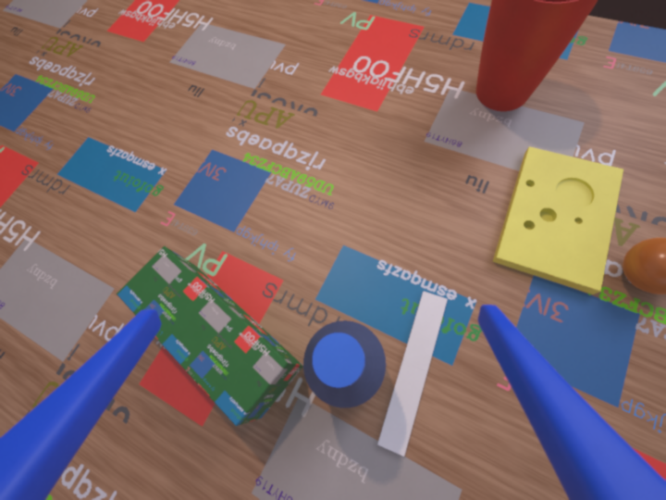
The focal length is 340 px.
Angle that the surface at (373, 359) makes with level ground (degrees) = 57
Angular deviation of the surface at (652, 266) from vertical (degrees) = 40
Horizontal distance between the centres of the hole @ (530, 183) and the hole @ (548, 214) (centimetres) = 3.6
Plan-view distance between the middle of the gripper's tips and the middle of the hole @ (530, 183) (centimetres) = 23.6
